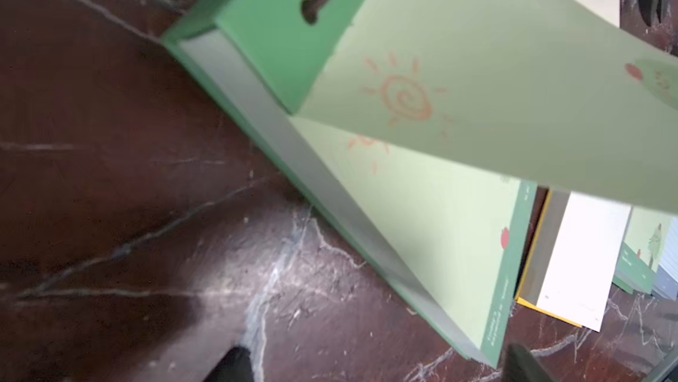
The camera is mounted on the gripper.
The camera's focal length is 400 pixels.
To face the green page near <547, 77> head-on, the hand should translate 0.04 m to the right and 0.06 m up.
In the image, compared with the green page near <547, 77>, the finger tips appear lower.
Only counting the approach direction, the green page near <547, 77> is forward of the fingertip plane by 0.03 m.
